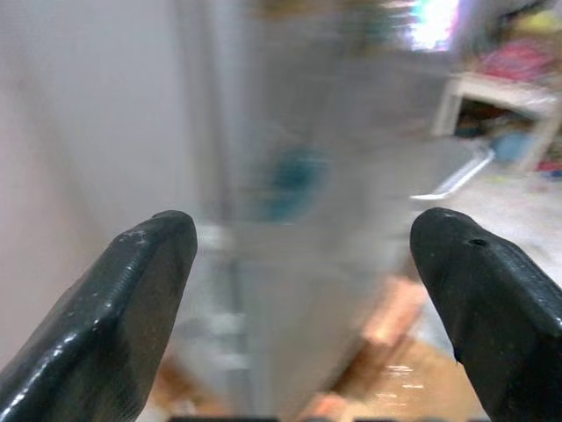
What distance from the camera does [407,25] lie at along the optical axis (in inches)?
12.54

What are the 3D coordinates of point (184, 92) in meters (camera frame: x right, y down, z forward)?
(-0.062, -0.075, 0.227)

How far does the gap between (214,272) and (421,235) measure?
0.257 metres

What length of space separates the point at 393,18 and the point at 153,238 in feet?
0.986

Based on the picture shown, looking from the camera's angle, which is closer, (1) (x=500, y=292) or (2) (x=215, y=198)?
(1) (x=500, y=292)

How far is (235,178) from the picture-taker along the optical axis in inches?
9.42

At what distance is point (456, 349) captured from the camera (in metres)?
0.082

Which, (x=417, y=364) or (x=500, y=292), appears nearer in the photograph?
(x=500, y=292)

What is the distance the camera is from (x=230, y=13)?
0.598ft

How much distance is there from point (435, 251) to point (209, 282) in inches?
11.41

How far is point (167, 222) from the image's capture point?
85 mm

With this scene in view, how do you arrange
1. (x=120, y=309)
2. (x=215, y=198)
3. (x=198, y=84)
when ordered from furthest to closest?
(x=215, y=198) > (x=198, y=84) > (x=120, y=309)

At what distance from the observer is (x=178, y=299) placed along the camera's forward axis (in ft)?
0.296

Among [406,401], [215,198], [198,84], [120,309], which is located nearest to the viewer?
[120,309]

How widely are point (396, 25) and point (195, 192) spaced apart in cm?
22.1

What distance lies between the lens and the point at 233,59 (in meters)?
0.196

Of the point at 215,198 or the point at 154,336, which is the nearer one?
the point at 154,336

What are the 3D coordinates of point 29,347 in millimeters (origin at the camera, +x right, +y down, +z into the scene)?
(-39, 21, 55)

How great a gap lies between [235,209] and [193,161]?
4.7 centimetres

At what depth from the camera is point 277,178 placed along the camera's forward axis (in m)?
0.265

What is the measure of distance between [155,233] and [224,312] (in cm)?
31.0

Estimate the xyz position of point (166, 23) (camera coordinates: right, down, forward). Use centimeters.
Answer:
(-6.8, -10.9, 20.8)

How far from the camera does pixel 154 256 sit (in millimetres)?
70
